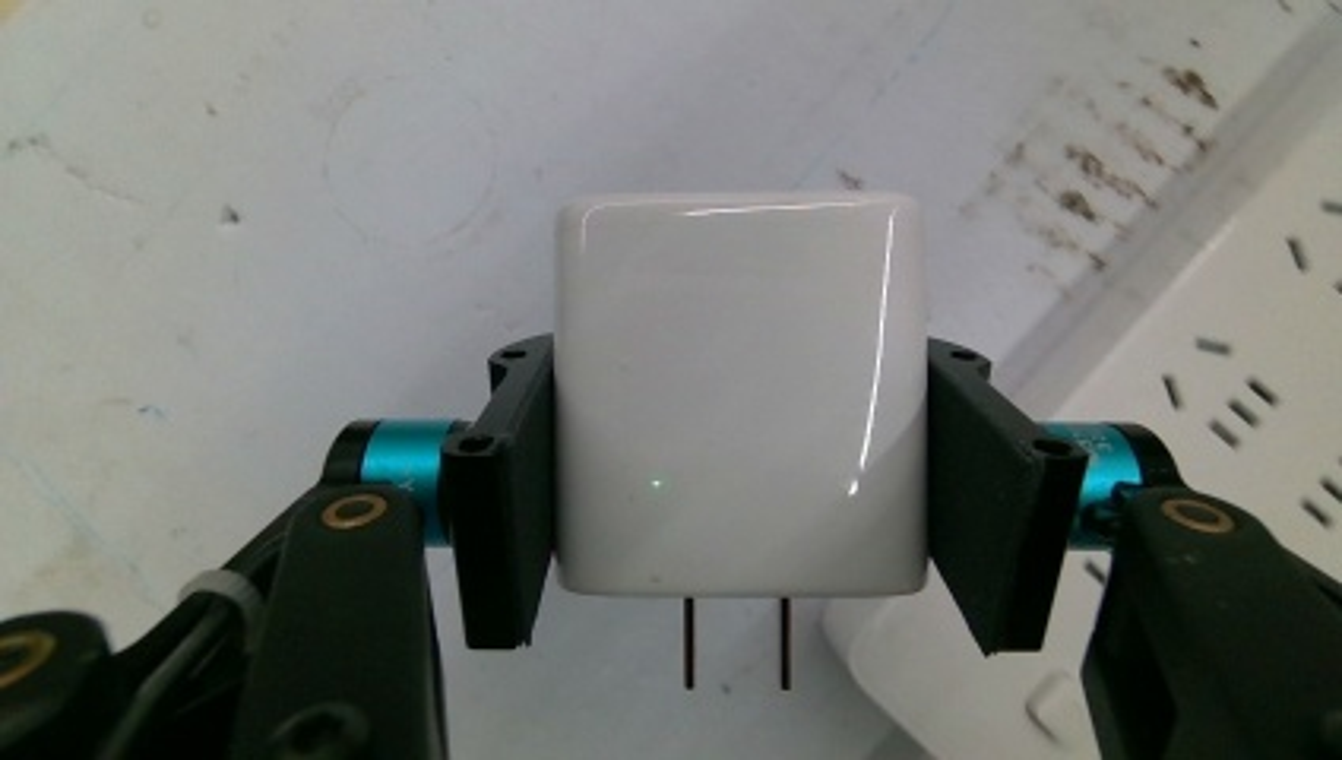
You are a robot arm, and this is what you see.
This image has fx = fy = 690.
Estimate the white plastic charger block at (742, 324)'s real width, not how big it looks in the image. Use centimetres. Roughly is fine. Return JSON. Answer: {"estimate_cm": 5}
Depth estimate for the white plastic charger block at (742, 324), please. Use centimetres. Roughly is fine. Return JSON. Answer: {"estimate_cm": 9}
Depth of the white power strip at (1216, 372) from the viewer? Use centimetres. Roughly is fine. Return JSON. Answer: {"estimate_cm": 15}
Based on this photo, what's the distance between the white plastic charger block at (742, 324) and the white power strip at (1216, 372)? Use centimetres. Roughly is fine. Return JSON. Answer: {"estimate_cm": 13}
